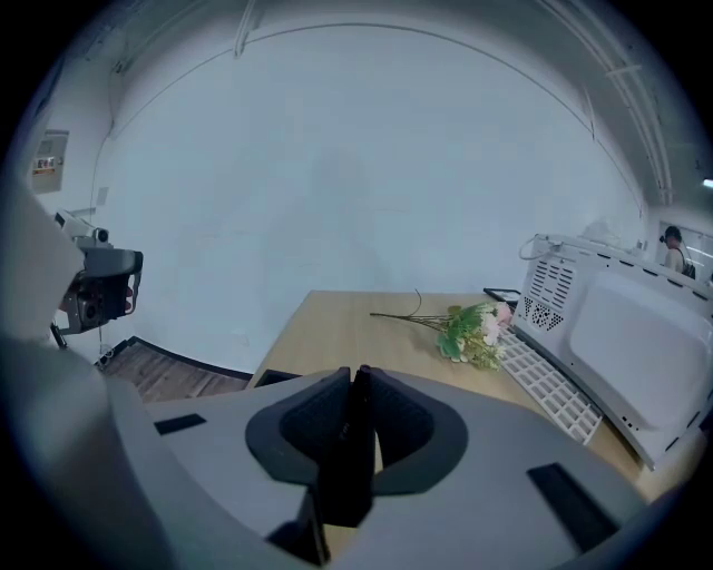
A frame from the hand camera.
Guess how far the point at (290, 179) is from the lens. Measure in centimeters. 59.9
What depth would a depth sensor at the camera report for the point at (453, 183)? Measure in centimeters. 60.2
Which is closer: the point at (419, 134), the point at (254, 261)? point at (419, 134)
